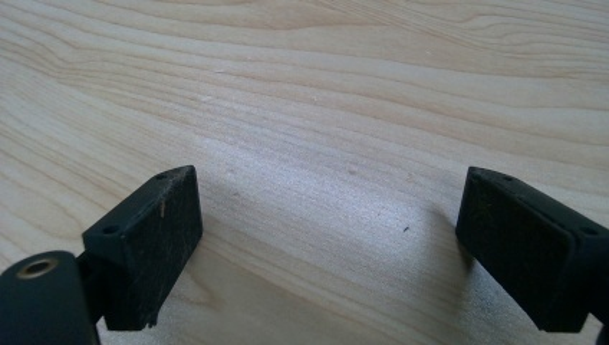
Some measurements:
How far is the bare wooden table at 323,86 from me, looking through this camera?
I'd say 4.9 inches.

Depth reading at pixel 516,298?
It's roughly 2.7 inches from the lens.

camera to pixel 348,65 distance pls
5.2 inches or so.

